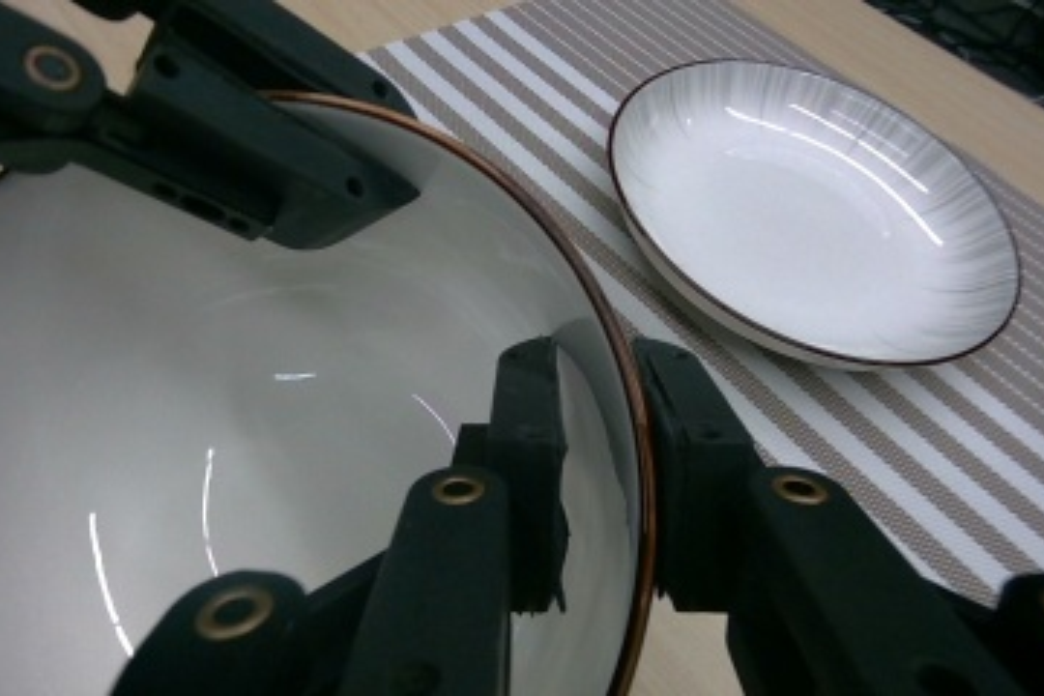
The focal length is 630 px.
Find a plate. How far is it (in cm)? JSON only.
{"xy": [813, 221], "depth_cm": 29.7}
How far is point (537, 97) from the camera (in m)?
0.33
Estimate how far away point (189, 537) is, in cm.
13.2
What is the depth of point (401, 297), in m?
0.12
